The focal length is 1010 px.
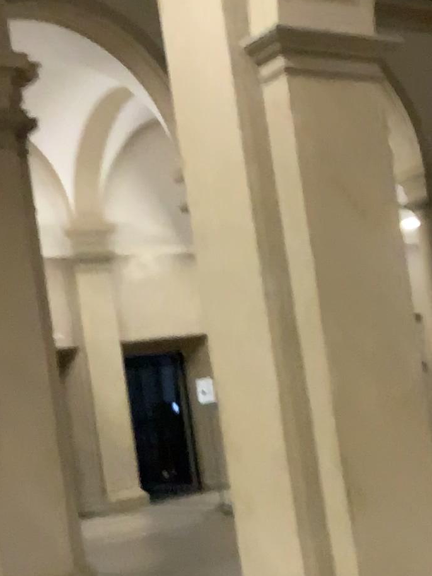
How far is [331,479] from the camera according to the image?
4.70m

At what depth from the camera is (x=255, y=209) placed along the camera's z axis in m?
4.95

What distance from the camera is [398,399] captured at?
481 centimetres

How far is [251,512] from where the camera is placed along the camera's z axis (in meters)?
4.91

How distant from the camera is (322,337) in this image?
15.7ft

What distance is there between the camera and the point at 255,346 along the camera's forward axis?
483 cm

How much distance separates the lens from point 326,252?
4884mm

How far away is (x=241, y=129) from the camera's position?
497 cm

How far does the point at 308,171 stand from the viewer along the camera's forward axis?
494 cm

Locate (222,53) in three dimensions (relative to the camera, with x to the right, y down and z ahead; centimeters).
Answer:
(4, -114, 503)
